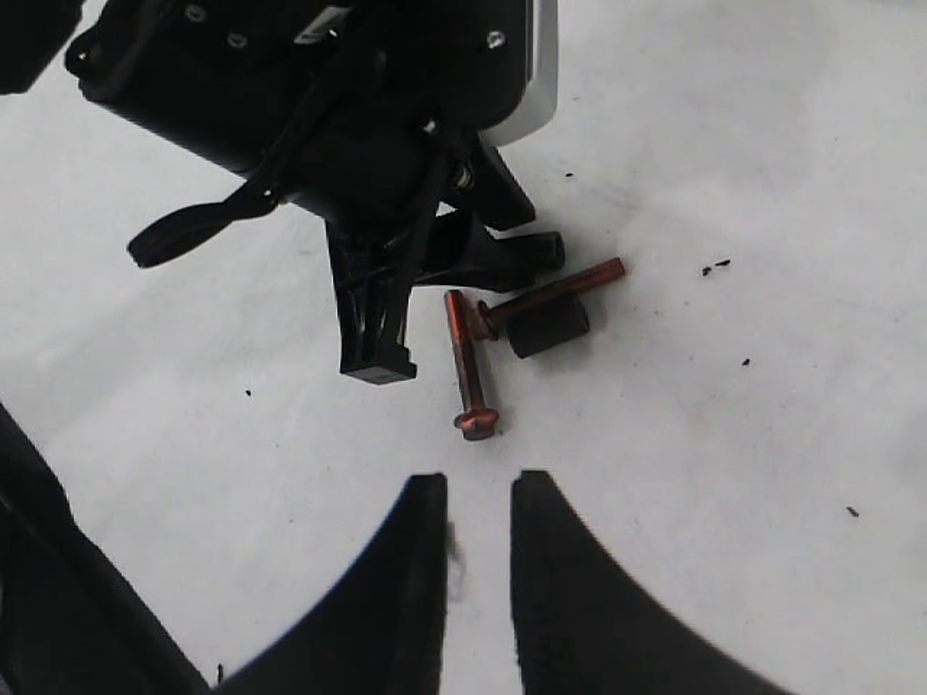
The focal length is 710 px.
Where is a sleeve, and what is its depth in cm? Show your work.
Pixel: (551, 327)
Edge pixels: (508, 341), (585, 311)
Size in pixels = √((585 − 508)² + (341 − 311)²) = 83 px
Actual size ≈ 3.6 cm
Distance = focal length × actual size / size in pixels = 710 × 3.6 / 83 = 30.8 cm
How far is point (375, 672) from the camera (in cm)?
6.7
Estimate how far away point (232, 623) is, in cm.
33.8
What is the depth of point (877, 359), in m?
0.25
